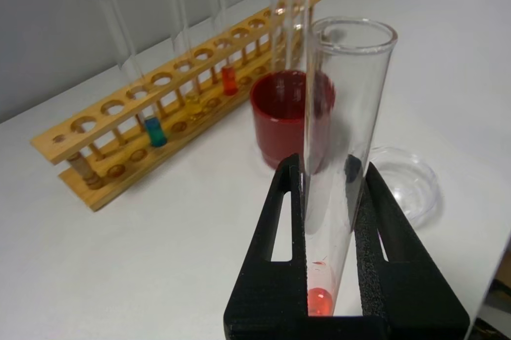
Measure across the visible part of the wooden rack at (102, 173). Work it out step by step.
Physical span ~ 8.9 cm
Edge pixels: (152, 71), (191, 139)
Span in the image = sqrt((191 - 152)**2 + (139 - 71)**2) = 78 px
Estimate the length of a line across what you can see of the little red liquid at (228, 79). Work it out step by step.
Physical span ~ 4.0 cm
Edge pixels: (226, 65), (231, 95)
Span in the image = sqrt((231 - 226)**2 + (95 - 65)**2) = 30 px
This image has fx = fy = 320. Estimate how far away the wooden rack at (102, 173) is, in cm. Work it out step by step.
Distance from the camera = focal length * physical span / span in the image = 320 * 8.9 / 78 = 36.5 cm
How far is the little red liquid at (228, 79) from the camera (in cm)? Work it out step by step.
Distance from the camera = focal length * physical span / span in the image = 320 * 4.0 / 30 = 42.7 cm
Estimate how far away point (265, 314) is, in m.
0.07
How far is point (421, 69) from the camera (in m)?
0.49
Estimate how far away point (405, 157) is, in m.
0.39
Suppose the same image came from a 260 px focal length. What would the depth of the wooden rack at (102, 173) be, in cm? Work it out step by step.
Distance from the camera = focal length * physical span / span in the image = 260 * 8.9 / 78 = 29.7 cm
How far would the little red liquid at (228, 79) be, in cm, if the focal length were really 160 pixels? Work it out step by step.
Distance from the camera = focal length * physical span / span in the image = 160 * 4.0 / 30 = 21.3 cm
